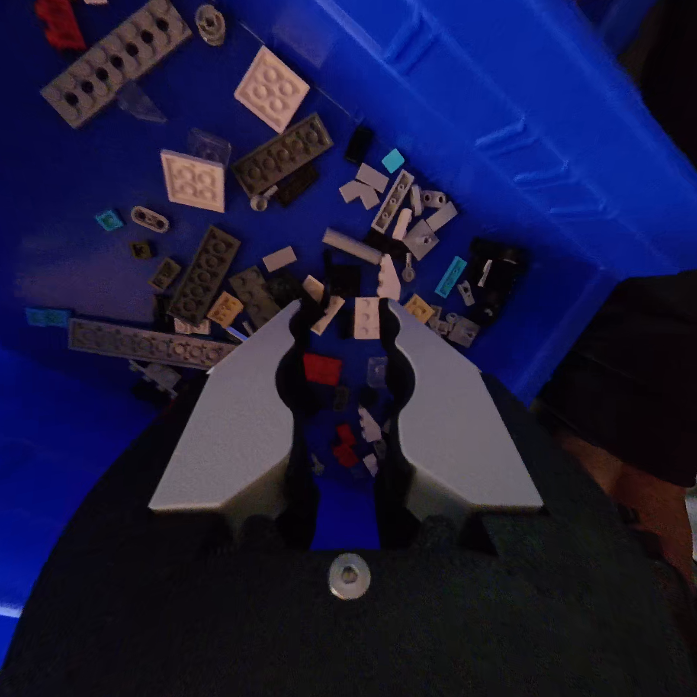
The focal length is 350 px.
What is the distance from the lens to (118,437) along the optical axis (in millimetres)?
160

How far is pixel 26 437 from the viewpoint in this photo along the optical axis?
13.6cm

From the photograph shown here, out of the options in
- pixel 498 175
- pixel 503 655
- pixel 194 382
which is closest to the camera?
pixel 503 655

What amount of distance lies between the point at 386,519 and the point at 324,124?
0.22 m

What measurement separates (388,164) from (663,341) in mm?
162

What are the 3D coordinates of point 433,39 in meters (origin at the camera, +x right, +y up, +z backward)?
(0.025, 0.093, -0.102)

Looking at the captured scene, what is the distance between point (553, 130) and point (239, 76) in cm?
13.3

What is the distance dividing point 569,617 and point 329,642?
0.03 metres

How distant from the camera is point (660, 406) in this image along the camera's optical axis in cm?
17.5

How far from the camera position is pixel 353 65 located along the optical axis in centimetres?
13.3

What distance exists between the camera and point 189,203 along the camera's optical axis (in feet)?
0.53

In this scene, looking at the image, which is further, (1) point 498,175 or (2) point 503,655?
(1) point 498,175

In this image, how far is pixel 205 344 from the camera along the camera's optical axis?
0.584 feet

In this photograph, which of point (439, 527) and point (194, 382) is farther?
point (194, 382)

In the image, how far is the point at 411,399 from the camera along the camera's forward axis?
8.6 cm

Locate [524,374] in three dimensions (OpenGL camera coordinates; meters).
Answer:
(0.091, -0.013, -0.181)

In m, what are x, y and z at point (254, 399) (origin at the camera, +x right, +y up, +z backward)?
(-0.023, -0.012, -0.087)

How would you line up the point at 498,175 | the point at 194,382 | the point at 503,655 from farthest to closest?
the point at 498,175, the point at 194,382, the point at 503,655

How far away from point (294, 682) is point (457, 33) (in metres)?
0.15

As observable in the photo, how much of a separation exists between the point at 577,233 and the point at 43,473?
0.780ft

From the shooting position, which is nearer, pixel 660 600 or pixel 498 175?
pixel 660 600

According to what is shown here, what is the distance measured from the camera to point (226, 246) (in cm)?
16.9

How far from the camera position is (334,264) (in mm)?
177
